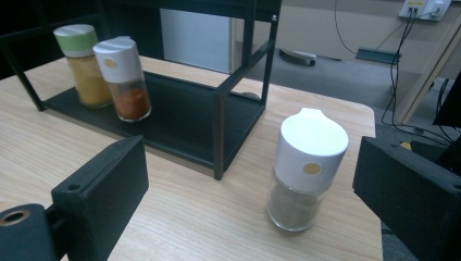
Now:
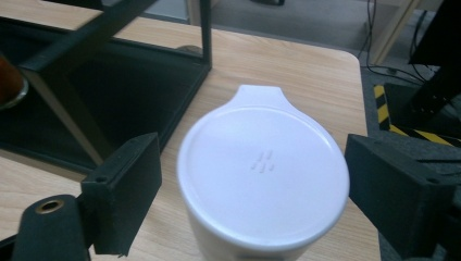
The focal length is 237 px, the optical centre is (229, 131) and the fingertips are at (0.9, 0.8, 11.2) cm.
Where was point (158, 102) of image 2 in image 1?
[231, 126]
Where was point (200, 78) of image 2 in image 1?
[259, 113]
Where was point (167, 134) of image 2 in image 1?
[239, 145]
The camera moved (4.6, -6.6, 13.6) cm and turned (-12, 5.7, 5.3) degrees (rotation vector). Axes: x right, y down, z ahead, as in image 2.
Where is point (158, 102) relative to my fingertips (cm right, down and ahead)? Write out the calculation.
Same point in image 1: (231, 126)
Lens distortion: small
Without the rotation = (231, 126) rotated by (12, -5.7, -5.3) degrees = (204, 76)
Disparity in x = 204 - 158 = 46 px
Pixels from centre = 204 - 229 = -25 px
Depth = (focal length * move right - pixels from centre * move ahead) / disparity = (237 * 4.6 - (-25) * 13.6) / 46 = (1090.2 - (-340)) / 46 = 1430.2 / 46 = 31.1 cm
Right of the camera = (x - centre x) * depth / focal length = (158 - 229) * 31.1 / 237 = -9.3 cm
Down from the camera = (y - centre y) * depth / focal length = (102 - 131) * 31.1 / 237 = -3.8 cm
From the fingertips = (right, down, depth) - fingertips = (-9.3, -3.8, 31.1) - (0.9, 0.8, 11.2) = (-10.2, -4.6, 19.9) cm
If I closed now, would that point be between the fingertips? no
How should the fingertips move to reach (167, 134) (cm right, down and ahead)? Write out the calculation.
Same point in image 1: (239, 145)
Lens distortion: small
Without the rotation = (239, 145) rotated by (12, -5.7, -5.3) degrees = (214, 95)
Disparity in x = 214 - 167 = 47 px
Pixels from centre = 214 - 229 = -15 px
Depth = (focal length * move right - pixels from centre * move ahead) / disparity = (237 * 4.6 - (-15) * 13.6) / 47 = (1090.2 - (-204)) / 47 = 1294.2 / 47 = 27.5 cm
Right of the camera = (x - centre x) * depth / focal length = (167 - 229) * 27.5 / 237 = -7.2 cm
Down from the camera = (y - centre y) * depth / focal length = (134 - 131) * 27.5 / 237 = 0.3 cm
From the fingertips = (right, down, depth) - fingertips = (-7.2, 0.3, 27.5) - (0.9, 0.8, 11.2) = (-8.1, -0.5, 16.3) cm
If I closed now, would that point be between the fingertips? no
